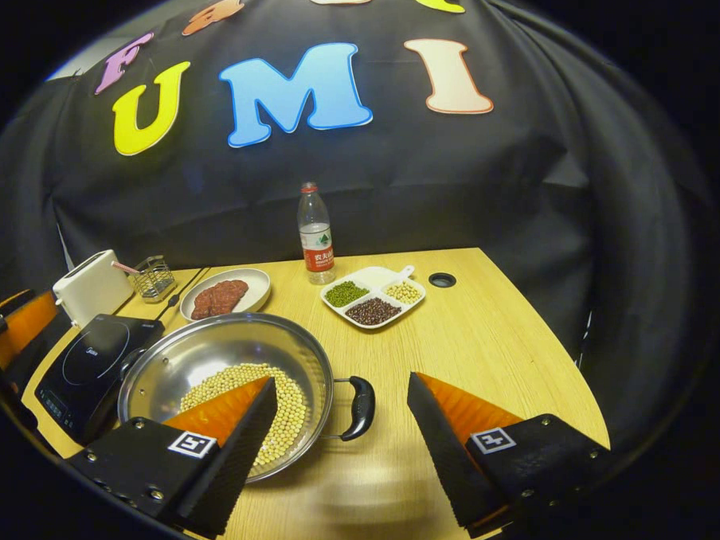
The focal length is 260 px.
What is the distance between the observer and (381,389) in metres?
0.28

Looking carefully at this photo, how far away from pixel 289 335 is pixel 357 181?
41.1 cm

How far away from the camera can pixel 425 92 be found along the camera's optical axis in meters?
0.43

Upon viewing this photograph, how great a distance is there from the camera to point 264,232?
605mm

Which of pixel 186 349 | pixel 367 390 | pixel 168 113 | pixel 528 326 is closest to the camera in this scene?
pixel 367 390

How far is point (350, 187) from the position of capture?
1.814 feet

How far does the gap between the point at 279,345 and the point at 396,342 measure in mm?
164

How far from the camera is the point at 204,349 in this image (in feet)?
0.99

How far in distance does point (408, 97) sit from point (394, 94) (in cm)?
3.1

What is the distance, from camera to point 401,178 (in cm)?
53.8

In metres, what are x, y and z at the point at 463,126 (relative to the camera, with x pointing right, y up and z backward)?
(0.243, 0.370, -0.460)

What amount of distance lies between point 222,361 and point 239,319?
0.246ft

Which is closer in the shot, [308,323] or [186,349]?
[186,349]

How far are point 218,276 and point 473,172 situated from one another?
0.66 meters

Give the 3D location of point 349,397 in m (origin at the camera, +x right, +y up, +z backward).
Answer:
(-0.010, -0.175, -0.272)

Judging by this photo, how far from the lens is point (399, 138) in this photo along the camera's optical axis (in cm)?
49.2

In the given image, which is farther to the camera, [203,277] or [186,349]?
[203,277]

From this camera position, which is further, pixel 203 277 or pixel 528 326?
pixel 203 277

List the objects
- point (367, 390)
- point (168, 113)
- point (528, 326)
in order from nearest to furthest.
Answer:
1. point (367, 390)
2. point (528, 326)
3. point (168, 113)

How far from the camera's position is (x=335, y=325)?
0.40m

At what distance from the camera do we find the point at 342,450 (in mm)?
202

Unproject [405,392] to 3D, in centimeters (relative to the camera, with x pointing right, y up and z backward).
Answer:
(5.8, -16.6, -27.2)

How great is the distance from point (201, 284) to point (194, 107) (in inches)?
21.05
